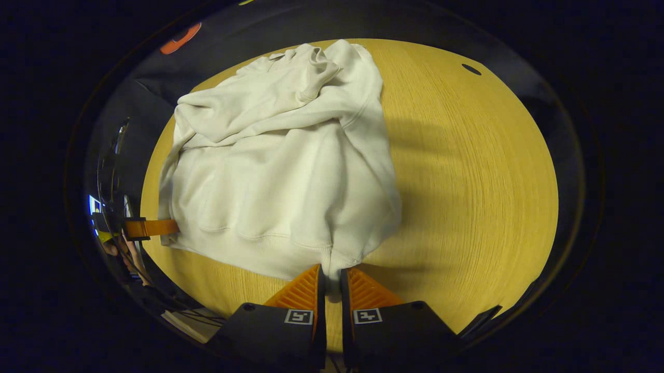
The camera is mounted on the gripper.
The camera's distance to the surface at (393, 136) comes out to 0.170 meters.
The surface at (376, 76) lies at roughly 0.182 meters from the camera.
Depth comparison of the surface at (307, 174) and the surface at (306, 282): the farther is the surface at (307, 174).
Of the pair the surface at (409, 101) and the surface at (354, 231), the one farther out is the surface at (409, 101).
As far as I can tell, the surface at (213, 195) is 0.160 meters from the camera.
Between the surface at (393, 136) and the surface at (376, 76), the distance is 0.121 meters.
